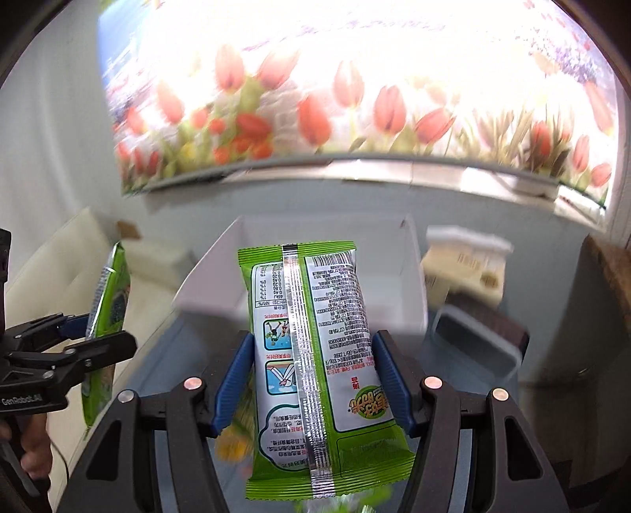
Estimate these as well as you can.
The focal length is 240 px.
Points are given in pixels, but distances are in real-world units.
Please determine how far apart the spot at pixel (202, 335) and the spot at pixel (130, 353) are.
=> The spot at pixel (130, 353) lies at a distance from the spot at pixel (202, 335) of about 18.3 cm.
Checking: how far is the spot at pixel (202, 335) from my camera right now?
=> The spot at pixel (202, 335) has a depth from the camera of 29.6 cm.
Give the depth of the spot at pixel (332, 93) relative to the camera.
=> The spot at pixel (332, 93) has a depth from the camera of 34.5 cm.
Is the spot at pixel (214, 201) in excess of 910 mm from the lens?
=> No
